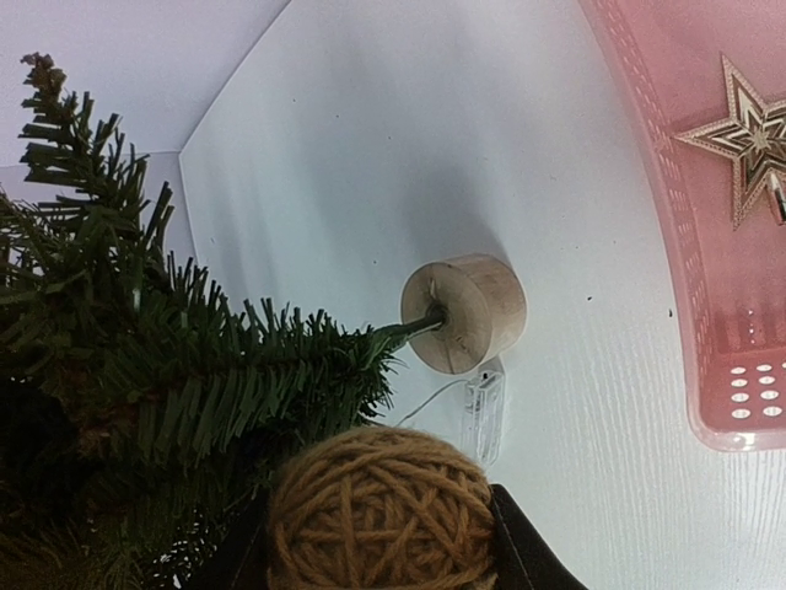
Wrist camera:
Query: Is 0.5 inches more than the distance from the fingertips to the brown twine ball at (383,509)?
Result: No
